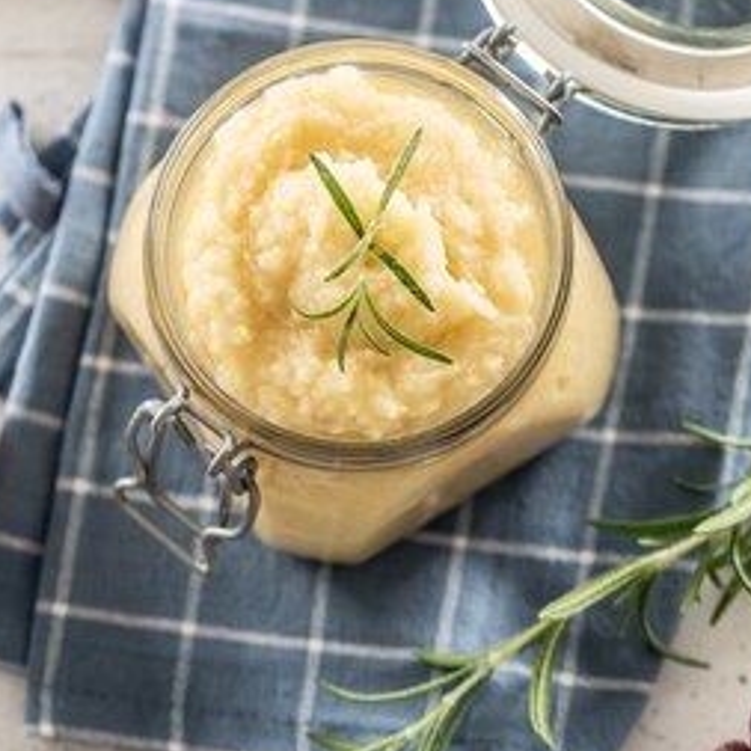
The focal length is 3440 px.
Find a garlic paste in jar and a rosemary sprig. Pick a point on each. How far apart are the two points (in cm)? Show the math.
Garlic paste in jar: at (283, 253), depth ~ 62.3 cm
Rosemary sprig: at (360, 256), depth ~ 60.9 cm
Difference in the image plane ~ 1.4 cm
Depth difference = 62.3 - 60.9 = 1.4 cm
Total distance = sqrt(difference in the image plane**2 + depth difference**2) = sqrt(1.4**2 + 1.4**2) = 2.0 cm
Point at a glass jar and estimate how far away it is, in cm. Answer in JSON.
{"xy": [592, 4], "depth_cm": 67.3}
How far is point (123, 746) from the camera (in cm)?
70.6
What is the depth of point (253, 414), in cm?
62.7
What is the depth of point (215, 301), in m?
0.625
